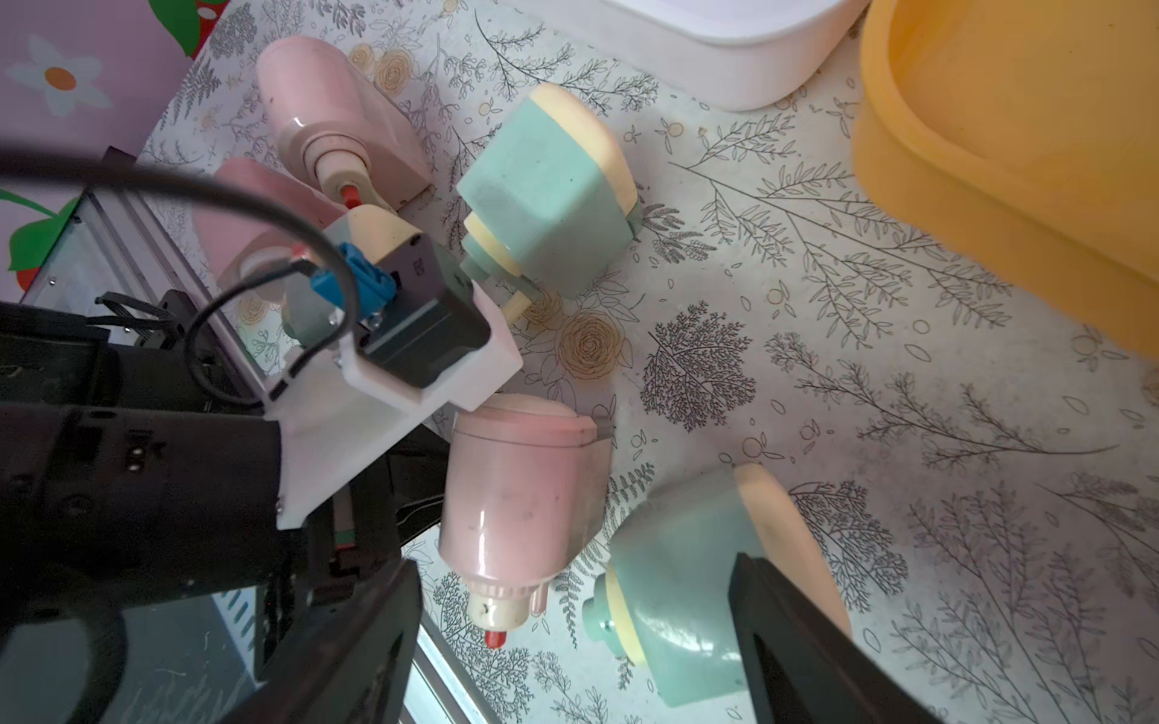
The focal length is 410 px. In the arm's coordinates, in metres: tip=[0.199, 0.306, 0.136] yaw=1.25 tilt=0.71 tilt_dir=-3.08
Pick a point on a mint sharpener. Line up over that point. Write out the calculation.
Mint sharpener: at (545, 193)
Going straight down, the gripper lands at: (621, 534)
Offset right in the image ~ -0.028 m
Offset up in the image ~ 0.125 m
Image right, in the arm's axes = (cos(yaw), sin(yaw)) = (cos(1.25), sin(1.25)) = (0.315, 0.949)
Image up, in the arm's axes = (-sin(yaw), cos(yaw)) = (-0.949, 0.315)
Move = offset right * image right + offset up * image up = -0.028 * (0.315, 0.949) + 0.125 * (-0.949, 0.315) = (-0.127, 0.013) m
Target = tip + move = (0.199, 0.306) + (-0.127, 0.013) = (0.072, 0.319) m
Distance to move = sqrt((-0.127)**2 + 0.013**2) = 0.128 m
Lined up before the move (within 0.02 m)? 0.128 >= 0.02, so no
